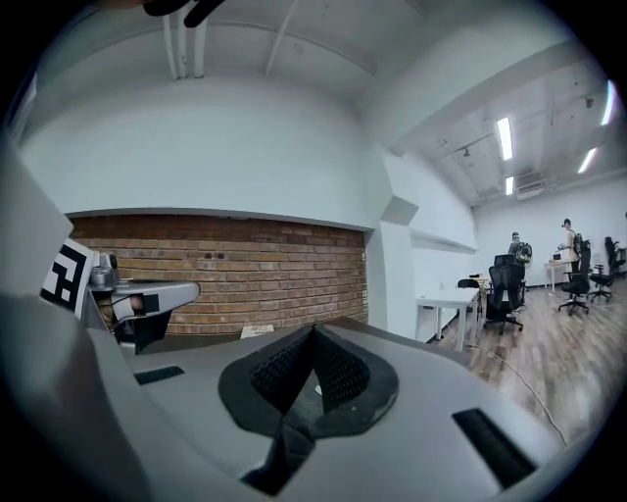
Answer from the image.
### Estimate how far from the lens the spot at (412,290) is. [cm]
112.5 centimetres

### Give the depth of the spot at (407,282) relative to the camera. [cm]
110.1 centimetres

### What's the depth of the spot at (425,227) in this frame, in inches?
58.2 inches

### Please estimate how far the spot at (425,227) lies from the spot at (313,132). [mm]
1537 millimetres

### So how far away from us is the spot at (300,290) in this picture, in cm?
92.7 centimetres

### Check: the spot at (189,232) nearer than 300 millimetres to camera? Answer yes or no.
no

